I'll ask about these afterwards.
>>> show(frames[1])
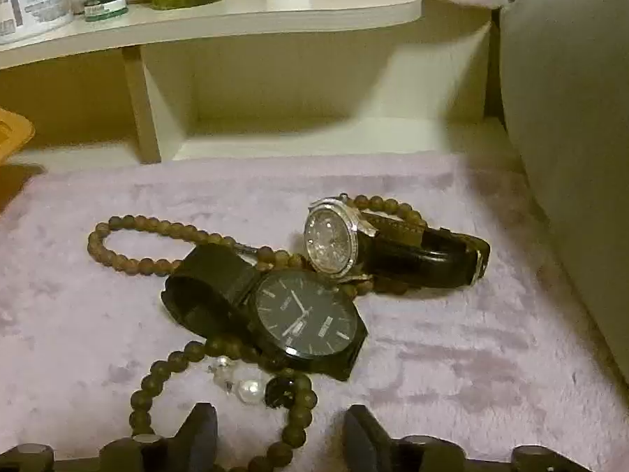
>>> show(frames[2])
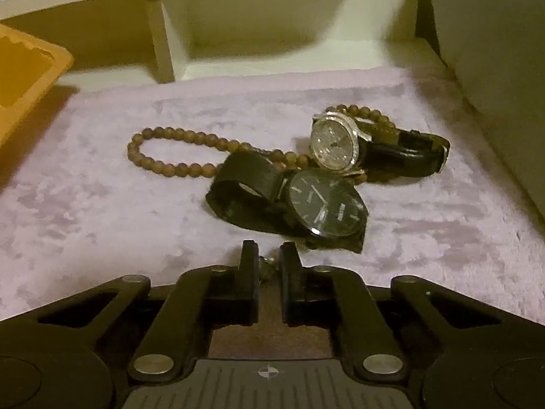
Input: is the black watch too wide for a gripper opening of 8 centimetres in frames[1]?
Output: nope
